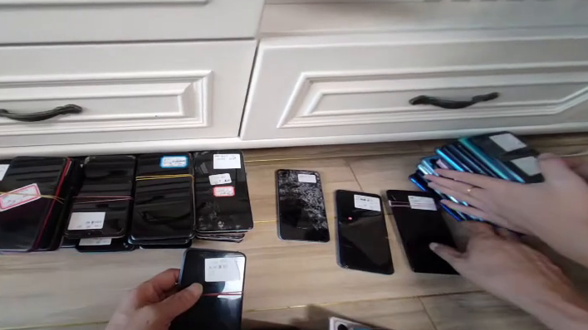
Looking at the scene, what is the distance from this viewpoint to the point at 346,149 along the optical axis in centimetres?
56.0

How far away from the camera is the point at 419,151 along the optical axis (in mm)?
606

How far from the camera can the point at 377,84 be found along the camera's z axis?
33.0cm

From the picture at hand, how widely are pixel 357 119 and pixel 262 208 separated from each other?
0.220m

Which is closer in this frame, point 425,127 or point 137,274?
point 137,274

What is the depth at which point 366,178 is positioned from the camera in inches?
20.81

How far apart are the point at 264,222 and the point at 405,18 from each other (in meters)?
0.364

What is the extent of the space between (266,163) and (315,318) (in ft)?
1.014

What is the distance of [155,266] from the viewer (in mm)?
333

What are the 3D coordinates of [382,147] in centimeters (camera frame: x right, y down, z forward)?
(16.2, -4.4, 58.6)

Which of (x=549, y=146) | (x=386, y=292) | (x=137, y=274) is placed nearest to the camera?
(x=137, y=274)

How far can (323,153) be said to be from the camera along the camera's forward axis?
0.541 m

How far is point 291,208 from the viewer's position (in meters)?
0.439

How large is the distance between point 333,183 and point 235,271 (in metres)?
0.271

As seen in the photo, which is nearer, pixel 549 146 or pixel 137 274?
pixel 137 274

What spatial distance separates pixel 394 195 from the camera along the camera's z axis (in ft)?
1.690

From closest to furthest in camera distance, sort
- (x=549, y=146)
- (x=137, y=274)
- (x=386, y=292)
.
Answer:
1. (x=137, y=274)
2. (x=386, y=292)
3. (x=549, y=146)

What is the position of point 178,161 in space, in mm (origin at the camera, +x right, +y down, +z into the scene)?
(-159, -7, 337)

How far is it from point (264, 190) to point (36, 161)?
1.153ft

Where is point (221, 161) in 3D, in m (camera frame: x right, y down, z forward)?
(-0.107, -0.006, 0.376)

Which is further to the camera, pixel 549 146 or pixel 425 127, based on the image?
pixel 549 146

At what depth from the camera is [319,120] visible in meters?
0.377

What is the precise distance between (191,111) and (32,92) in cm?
17.1
